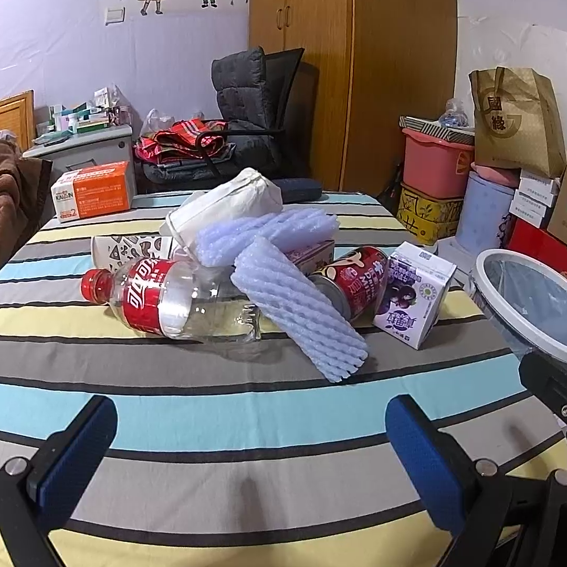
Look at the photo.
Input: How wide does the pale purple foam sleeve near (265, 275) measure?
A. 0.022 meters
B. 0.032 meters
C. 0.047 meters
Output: B
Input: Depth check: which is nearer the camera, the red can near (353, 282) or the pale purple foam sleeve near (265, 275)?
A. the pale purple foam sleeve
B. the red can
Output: A
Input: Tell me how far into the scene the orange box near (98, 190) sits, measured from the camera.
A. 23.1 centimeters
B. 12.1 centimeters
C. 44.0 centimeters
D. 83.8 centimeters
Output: C
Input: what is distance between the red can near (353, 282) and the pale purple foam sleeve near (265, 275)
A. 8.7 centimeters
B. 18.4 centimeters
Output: A
